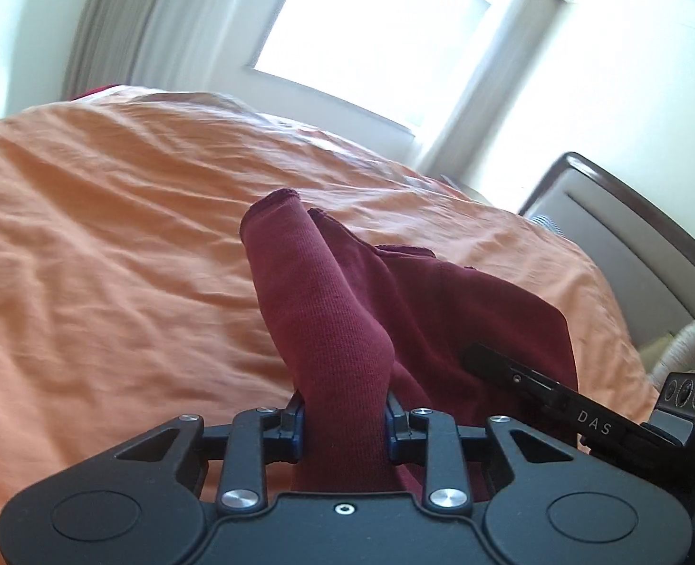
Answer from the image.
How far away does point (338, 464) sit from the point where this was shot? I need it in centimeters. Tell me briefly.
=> The depth is 10.4 cm.
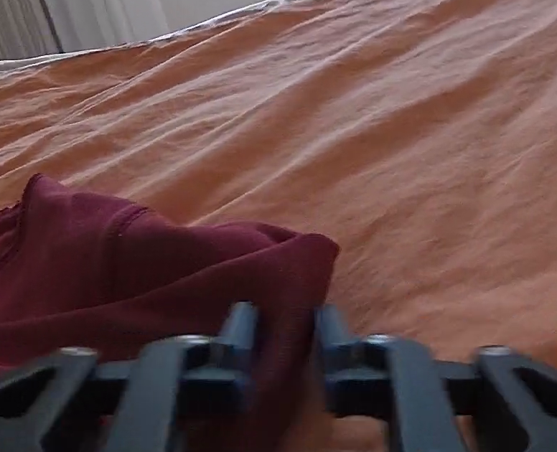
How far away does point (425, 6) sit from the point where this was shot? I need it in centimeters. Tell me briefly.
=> The depth is 44.8 cm.
